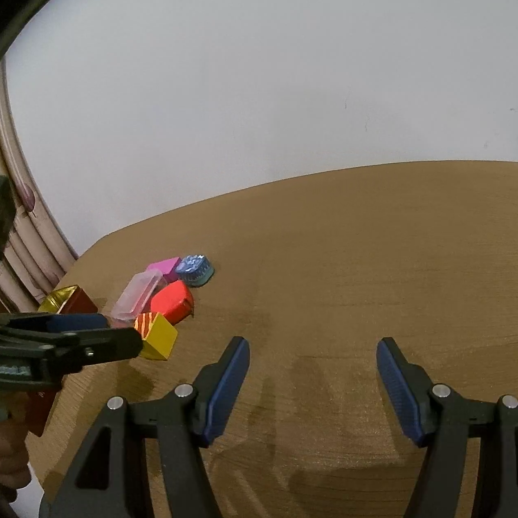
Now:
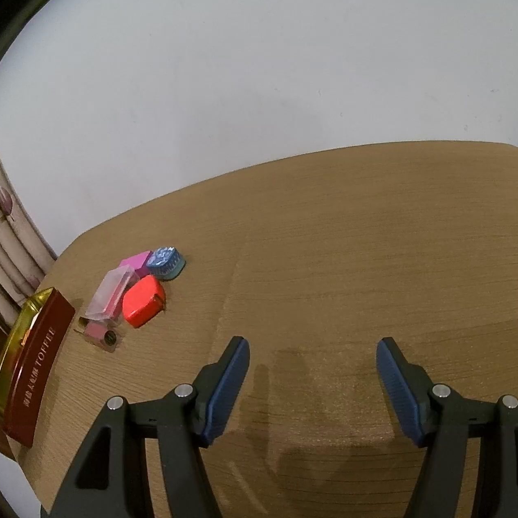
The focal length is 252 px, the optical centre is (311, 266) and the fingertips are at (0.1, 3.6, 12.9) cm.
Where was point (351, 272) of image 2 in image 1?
[371, 283]
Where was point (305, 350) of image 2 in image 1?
[320, 359]
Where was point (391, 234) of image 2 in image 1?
[411, 249]
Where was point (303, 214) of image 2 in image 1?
[329, 227]
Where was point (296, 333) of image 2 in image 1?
[314, 342]
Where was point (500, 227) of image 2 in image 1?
[515, 245]
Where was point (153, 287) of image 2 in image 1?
[181, 292]
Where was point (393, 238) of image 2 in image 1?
[412, 253]
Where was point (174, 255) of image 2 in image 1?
[204, 263]
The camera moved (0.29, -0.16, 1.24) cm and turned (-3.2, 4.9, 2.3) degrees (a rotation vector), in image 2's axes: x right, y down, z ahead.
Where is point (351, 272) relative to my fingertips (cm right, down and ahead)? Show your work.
Same point in image 1: (371, 283)
Lens distortion: small
Without the rotation = (371, 283) rotated by (3.2, -4.9, -2.3) degrees = (349, 267)
Shift in y = 267 - 272 = -5 px, too small to triangulate
Depth by eye ~ 17.6 cm
Right of the camera = (x - centre x) * depth / focal length = (351 - 311) * 17.6 / 252 = 2.8 cm
Down from the camera = (y - centre y) * depth / focal length = (272 - 266) * 17.6 / 252 = 0.4 cm
Offset = (right, down, depth) - fingertips = (2.8, 0.4, 17.6) - (0.1, 3.6, 12.9) = (2.7, -3.2, 4.7) cm
Would closing now pinch that exact spot? no
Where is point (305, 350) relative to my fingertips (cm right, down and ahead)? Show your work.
Same point in image 1: (320, 359)
Lens distortion: small
Without the rotation = (320, 359) rotated by (3.2, -4.9, -2.3) degrees = (302, 343)
Shift in y = 343 - 350 = -7 px, too small to triangulate
Depth by eye ~ 14.1 cm
Right of the camera ~ -0.4 cm
Down from the camera ~ 4.9 cm
Offset = (right, down, depth) - fingertips = (-0.4, 4.9, 14.1) - (0.1, 3.6, 12.9) = (-0.5, 1.3, 1.2) cm
Would closing now pinch that exact spot? maybe
